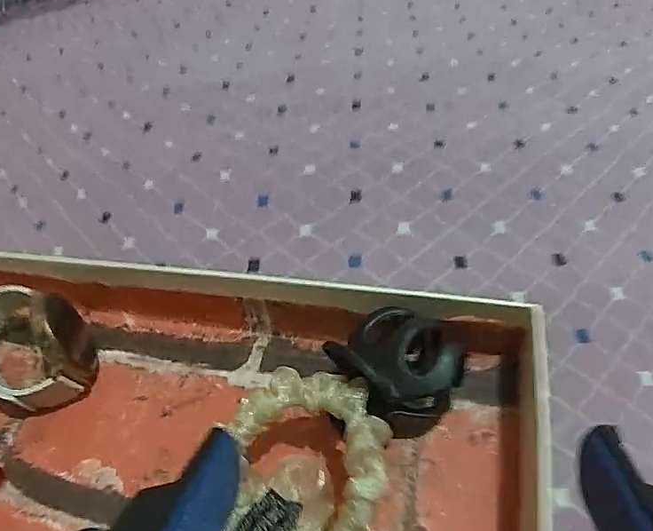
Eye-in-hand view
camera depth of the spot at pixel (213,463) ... 10.1 cm
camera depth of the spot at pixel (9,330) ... 27.0 cm
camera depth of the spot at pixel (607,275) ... 25.6 cm
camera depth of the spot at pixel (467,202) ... 30.4 cm
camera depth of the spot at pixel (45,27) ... 68.7 cm
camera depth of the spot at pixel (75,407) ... 23.2 cm
